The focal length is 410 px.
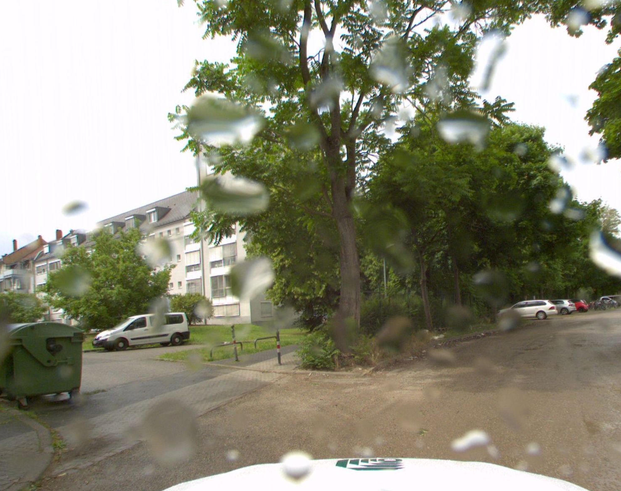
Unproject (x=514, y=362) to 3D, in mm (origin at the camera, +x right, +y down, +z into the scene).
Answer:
(4826, 2695, 8792)

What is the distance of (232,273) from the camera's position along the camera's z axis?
140 ft

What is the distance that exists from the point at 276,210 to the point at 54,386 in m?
5.79

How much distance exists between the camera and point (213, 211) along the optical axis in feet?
33.6

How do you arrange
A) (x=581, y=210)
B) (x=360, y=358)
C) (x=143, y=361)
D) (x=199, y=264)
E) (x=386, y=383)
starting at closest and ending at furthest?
(x=386, y=383)
(x=360, y=358)
(x=143, y=361)
(x=581, y=210)
(x=199, y=264)

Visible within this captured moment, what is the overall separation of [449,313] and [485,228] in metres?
5.08

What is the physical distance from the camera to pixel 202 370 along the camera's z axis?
10.9 meters

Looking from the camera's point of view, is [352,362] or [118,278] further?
[118,278]

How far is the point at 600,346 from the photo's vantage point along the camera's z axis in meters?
10.1

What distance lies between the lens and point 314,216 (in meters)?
11.1

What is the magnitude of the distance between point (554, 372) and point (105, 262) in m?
31.5

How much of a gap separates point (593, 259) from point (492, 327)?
40.2 meters

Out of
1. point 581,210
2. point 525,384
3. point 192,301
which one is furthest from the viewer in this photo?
point 192,301

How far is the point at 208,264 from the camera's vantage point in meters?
45.5

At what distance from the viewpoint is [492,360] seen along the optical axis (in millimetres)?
9247

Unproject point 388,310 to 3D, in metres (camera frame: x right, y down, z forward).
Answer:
(2.61, 2.13, 13.13)

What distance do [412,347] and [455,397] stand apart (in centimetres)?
573

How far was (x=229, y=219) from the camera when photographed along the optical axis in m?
10.3

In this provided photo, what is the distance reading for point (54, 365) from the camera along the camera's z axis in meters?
7.39

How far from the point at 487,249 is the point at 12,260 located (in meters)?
93.4

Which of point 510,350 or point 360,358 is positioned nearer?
point 360,358

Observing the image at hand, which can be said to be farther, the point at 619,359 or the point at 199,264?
the point at 199,264

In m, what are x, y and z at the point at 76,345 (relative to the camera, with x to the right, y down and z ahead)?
(-4.11, 1.80, 7.63)
